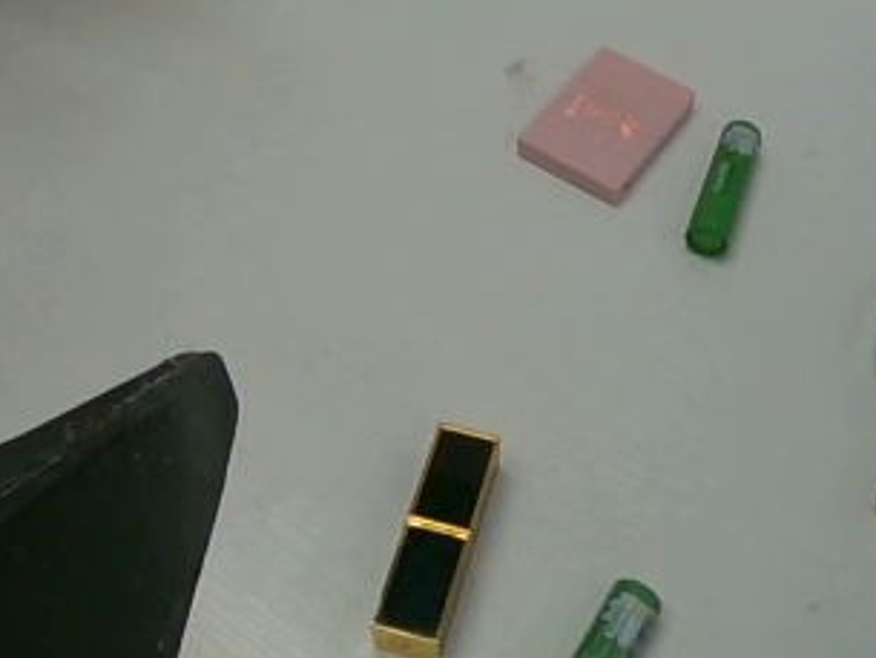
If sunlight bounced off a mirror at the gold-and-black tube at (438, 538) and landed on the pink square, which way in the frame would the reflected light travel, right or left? right
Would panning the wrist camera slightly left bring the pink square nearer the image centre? no
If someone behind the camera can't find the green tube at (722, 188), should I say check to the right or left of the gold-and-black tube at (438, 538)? right
